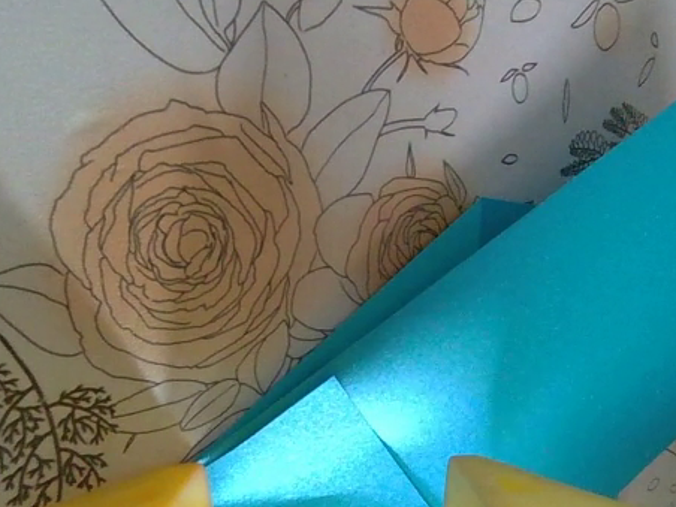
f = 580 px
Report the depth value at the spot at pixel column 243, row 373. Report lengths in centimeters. ~9 centimeters.
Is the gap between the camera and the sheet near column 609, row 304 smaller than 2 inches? No.
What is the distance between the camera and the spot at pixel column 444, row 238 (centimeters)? ~11 centimeters.
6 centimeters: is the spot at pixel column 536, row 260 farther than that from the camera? Yes.
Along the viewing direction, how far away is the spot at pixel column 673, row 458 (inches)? ~7 inches.
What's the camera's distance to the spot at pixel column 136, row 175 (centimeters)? ~8 centimeters.
